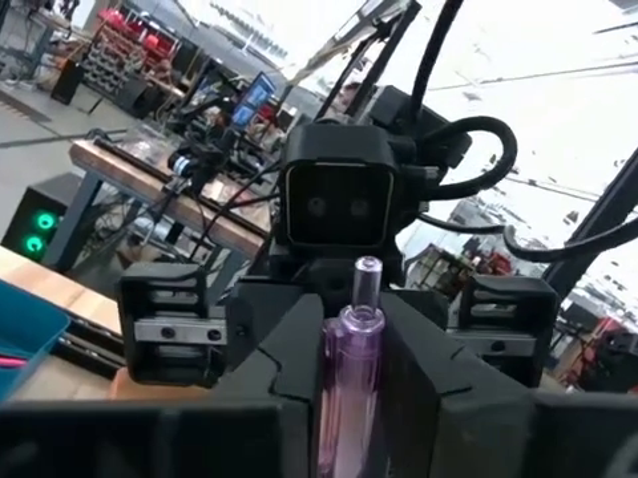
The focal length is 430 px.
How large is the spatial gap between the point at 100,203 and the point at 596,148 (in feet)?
11.873

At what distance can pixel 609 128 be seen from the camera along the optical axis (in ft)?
10.725

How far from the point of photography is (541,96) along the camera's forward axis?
3606 mm

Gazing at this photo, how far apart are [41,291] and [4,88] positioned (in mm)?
5169

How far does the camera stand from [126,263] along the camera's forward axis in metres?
2.291

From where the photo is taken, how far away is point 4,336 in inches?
19.64

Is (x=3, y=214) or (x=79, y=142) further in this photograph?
(x=3, y=214)

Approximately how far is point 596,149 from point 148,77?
14.820 ft

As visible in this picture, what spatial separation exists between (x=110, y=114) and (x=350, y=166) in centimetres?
585.5

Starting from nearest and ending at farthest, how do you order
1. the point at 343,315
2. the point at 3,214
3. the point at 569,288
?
1. the point at 343,315
2. the point at 569,288
3. the point at 3,214

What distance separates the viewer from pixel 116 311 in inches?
26.67

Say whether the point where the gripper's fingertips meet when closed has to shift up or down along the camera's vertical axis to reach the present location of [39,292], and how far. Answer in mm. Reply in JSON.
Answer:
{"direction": "down", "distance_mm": 59}

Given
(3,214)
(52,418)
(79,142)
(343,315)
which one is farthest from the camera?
(3,214)

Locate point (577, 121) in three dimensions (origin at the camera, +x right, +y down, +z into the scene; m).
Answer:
(2.068, -0.940, 3.461)

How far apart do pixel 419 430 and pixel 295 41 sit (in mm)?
4944

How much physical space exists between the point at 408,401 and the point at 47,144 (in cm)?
469.4

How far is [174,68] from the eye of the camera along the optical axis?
4.750m

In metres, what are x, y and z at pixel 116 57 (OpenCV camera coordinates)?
(-2.315, -2.072, 4.864)

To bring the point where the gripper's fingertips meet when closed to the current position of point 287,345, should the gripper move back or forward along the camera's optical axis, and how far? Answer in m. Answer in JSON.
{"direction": "back", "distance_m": 0.034}

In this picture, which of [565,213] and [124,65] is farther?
[124,65]

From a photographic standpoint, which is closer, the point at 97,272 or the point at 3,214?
the point at 97,272

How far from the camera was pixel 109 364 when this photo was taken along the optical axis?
1.808 ft

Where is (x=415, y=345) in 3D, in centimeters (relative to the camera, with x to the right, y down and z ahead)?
(1.7, 1.9, 7.6)

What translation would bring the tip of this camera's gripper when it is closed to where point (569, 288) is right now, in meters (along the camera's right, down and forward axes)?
(0.329, 0.047, 0.472)

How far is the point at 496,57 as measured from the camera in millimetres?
3733

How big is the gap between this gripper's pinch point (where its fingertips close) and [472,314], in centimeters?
11.8

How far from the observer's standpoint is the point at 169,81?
4792 mm
